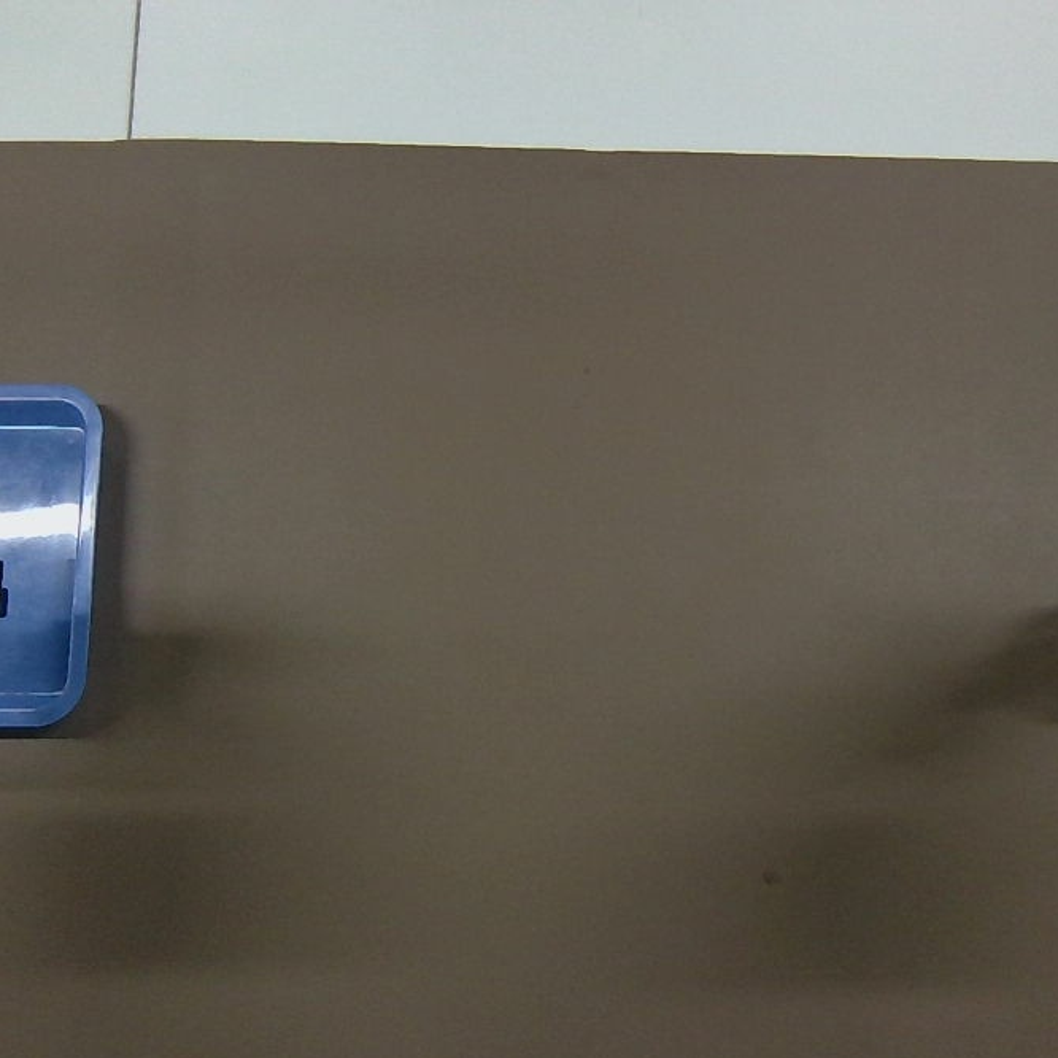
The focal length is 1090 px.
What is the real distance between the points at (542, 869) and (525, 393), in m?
0.384
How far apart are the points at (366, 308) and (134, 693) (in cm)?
36.6
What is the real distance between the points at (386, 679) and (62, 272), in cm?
43.7
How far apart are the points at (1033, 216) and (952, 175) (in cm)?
7.8
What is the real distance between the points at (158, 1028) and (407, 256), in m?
0.644
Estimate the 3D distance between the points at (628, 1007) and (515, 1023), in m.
0.087
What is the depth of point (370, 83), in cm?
93.7
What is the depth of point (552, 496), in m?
0.891
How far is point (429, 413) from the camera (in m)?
0.897
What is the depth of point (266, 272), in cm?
92.2
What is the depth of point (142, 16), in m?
0.942
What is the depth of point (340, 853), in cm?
84.9
